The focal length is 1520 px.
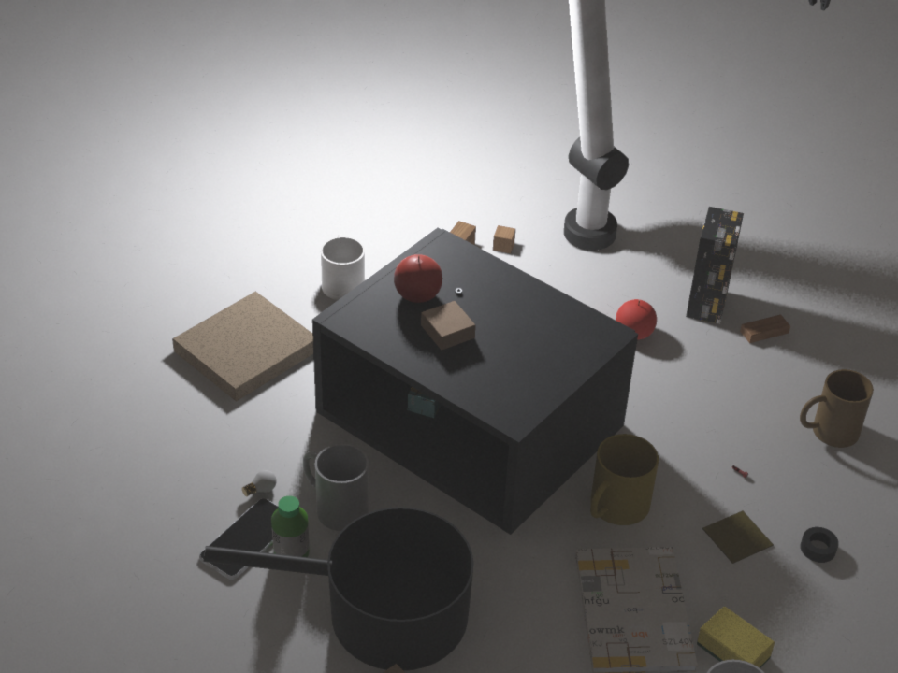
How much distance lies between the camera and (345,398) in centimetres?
244.7

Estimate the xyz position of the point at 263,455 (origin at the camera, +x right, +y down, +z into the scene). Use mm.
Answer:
(-290, 186, 2371)

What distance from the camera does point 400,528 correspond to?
85.63 inches

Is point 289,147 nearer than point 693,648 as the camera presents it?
No

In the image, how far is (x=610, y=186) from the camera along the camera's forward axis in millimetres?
2690

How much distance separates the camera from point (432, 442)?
93.75 inches

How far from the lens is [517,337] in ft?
7.531

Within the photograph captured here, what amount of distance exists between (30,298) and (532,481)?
97.2 cm

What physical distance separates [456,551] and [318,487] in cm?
23.1

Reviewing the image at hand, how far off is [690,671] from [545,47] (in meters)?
1.619

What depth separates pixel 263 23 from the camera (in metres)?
3.321

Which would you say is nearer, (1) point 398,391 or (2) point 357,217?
(1) point 398,391

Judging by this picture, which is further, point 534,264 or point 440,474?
point 534,264

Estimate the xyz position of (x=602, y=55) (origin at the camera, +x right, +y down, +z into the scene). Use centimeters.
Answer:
(25.3, -46.1, 249.2)

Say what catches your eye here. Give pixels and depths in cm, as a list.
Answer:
- cube [504,239]: 274.1 cm

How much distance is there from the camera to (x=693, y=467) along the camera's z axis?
2.381 metres

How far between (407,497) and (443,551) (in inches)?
6.49

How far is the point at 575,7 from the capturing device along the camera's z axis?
7.946ft
